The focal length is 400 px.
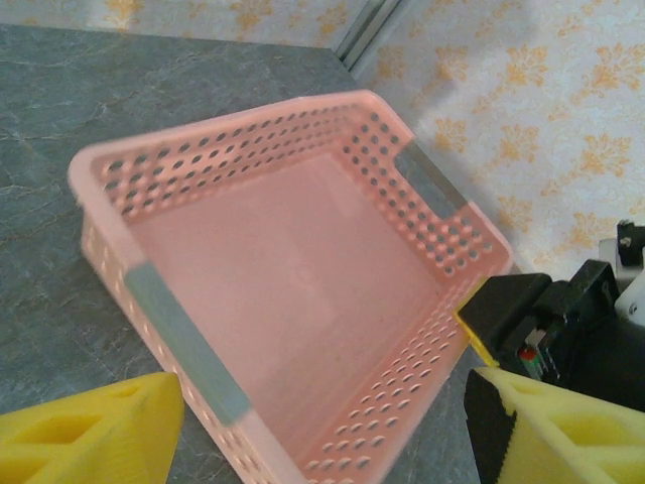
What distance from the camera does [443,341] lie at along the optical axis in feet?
0.955

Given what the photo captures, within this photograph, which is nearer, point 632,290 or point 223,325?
point 632,290

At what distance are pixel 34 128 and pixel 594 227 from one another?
0.579 m

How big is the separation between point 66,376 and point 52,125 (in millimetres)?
177

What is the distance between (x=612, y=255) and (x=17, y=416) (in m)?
0.286

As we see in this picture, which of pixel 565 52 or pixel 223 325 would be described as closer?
pixel 223 325

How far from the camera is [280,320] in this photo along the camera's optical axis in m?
0.295

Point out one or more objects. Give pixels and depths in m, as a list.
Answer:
- grey table [61,81]: 0.300 m
- grey strip [186,343]: 0.170 m
- pink basket [202,151]: 0.267 m

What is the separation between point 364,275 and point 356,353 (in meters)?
0.077

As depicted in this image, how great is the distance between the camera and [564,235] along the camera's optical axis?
0.507 meters

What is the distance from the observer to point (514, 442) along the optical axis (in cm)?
7.0

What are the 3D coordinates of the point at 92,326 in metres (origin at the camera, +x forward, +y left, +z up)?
(0.227, 0.130, -0.048)

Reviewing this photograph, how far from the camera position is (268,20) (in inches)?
18.60

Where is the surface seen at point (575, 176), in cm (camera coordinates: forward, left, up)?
(48.0, -31.6, 8.1)

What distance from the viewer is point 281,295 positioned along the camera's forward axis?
1.004 ft

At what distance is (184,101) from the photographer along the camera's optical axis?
360 mm

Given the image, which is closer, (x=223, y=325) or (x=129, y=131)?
(x=223, y=325)

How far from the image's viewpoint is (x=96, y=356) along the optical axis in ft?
0.723
